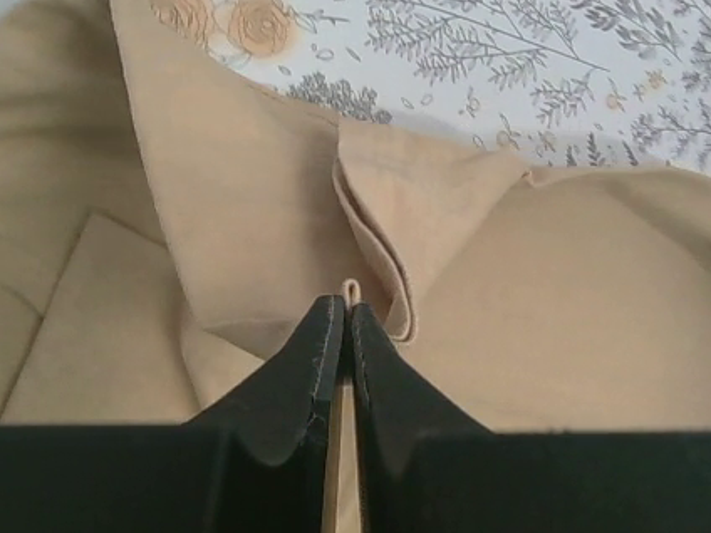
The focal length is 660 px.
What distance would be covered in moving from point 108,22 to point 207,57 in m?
0.039

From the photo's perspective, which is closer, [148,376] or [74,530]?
[74,530]

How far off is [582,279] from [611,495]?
0.380 metres

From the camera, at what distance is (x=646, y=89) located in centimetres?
40.6

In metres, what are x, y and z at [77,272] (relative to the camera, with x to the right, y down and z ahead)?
(-0.111, 0.002, 0.261)

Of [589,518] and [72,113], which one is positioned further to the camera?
[72,113]

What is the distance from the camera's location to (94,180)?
260 mm

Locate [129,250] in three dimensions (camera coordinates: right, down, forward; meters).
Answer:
(-0.093, -0.007, 0.269)

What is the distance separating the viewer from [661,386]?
0.437 meters

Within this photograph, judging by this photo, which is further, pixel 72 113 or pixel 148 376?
pixel 148 376

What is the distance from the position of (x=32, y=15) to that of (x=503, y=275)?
25.7 centimetres

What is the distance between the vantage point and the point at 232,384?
285 millimetres

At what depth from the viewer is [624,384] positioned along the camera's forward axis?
0.420m

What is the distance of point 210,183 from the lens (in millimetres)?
225

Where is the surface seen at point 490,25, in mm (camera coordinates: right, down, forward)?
(72, -128, 345)

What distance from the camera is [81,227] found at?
10.23 inches

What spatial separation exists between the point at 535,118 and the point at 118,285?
0.239m

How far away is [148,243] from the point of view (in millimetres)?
272

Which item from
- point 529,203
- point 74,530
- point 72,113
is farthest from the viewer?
point 529,203

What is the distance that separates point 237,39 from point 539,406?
0.260 metres

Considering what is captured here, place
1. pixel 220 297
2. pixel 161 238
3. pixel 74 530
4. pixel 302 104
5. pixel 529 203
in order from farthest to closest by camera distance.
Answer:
1. pixel 529 203
2. pixel 302 104
3. pixel 161 238
4. pixel 220 297
5. pixel 74 530

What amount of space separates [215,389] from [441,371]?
124mm

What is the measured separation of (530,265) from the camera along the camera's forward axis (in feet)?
1.222
